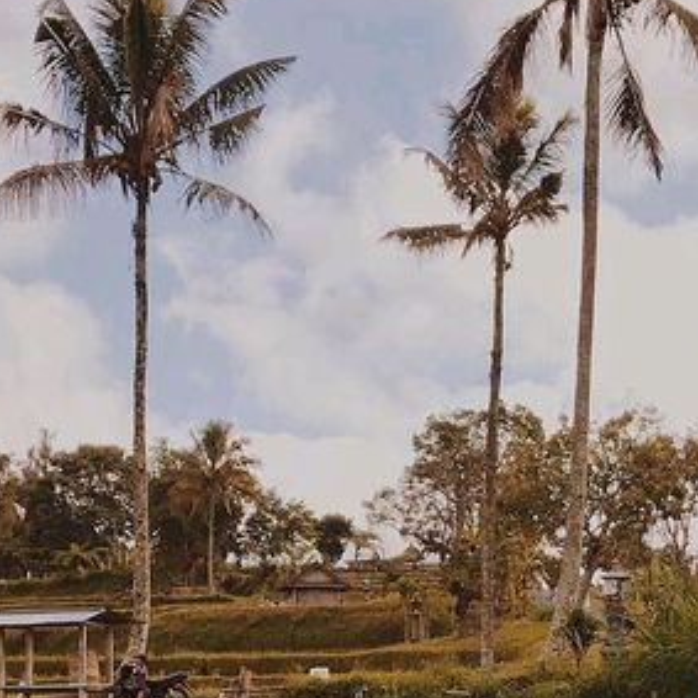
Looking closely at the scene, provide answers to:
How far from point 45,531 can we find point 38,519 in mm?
937

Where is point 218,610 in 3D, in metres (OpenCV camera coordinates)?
(-5.47, 10.94, 53.89)

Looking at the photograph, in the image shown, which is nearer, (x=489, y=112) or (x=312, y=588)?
(x=489, y=112)

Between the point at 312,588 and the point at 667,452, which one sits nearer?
the point at 667,452

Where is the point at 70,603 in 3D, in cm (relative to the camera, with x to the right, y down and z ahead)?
(-1380, 1259, 6374)

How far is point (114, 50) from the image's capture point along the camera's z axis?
24.3m

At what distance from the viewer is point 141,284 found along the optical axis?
78.3 ft

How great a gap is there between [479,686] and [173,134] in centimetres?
1256

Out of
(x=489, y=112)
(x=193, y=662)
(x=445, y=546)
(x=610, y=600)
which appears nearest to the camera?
(x=610, y=600)

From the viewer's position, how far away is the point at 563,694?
13432mm

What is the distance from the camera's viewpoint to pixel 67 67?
79.6 feet

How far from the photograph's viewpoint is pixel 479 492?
60.8m

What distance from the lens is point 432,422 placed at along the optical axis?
63.5m

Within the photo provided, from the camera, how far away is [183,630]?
49.8m

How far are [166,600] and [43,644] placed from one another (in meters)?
14.1

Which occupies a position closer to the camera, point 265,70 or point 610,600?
point 610,600

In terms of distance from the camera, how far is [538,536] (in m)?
47.5

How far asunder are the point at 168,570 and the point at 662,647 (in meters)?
66.3

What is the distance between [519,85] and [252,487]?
51590 millimetres

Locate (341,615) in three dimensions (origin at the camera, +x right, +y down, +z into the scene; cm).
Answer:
(-30, 1056, 5116)

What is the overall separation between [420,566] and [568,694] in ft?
178

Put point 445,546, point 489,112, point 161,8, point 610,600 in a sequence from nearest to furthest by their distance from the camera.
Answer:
point 610,600
point 489,112
point 161,8
point 445,546

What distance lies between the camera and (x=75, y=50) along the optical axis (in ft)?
79.0
